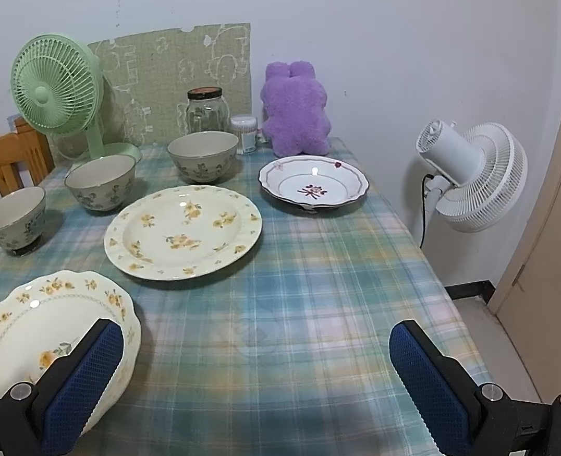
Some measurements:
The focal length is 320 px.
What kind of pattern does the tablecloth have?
A plaid check pattern

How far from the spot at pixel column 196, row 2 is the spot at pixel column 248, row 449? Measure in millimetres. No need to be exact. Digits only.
771

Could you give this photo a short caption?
A robot gripper reaches over a table set with plates and bowls, with two fans nearby.

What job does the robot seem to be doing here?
Possibly handling or arranging tableware

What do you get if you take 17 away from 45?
28

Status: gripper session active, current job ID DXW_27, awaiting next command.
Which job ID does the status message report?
DXW_27

